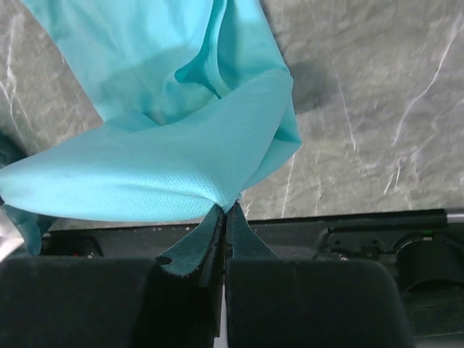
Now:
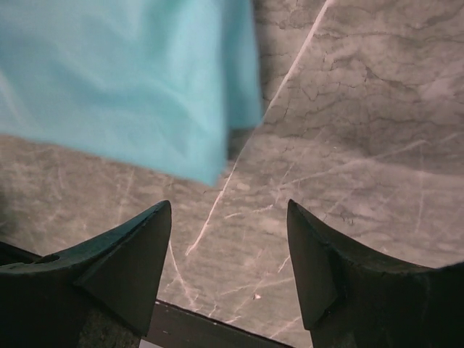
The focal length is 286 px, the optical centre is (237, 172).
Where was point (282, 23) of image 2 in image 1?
out of view
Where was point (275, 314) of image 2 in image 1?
[272, 182]
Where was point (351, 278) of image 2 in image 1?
on the gripper
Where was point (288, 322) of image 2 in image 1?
[286, 187]
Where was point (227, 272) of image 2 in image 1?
hidden
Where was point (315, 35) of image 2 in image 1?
out of view
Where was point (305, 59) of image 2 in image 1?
out of view
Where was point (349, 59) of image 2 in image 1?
out of view
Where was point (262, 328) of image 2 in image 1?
[271, 208]
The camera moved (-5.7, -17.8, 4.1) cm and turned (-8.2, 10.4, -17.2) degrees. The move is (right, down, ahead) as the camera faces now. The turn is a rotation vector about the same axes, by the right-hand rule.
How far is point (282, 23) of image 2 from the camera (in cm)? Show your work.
Same point in image 1: out of view, so can't triangulate
Depth by eye ≈ 14.9 cm
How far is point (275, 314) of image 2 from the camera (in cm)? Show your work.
Same point in image 1: (272, 182)
Lens distortion: small
With the camera's turn undone = (272, 182) rotated by (8.2, -10.4, 17.2) degrees = (222, 144)
Disparity in y = 144 - 314 = -170 px
Pixels from centre = 144 - 172 = -28 px
Depth = (focal length · move down - pixels from centre · move ahead) / disparity = (286 · (-17.8) - (-28) · 4.1) / (-170) = (-5090.8 - (-114.8)) / (-170) = -4976 / (-170) = 29.3 cm
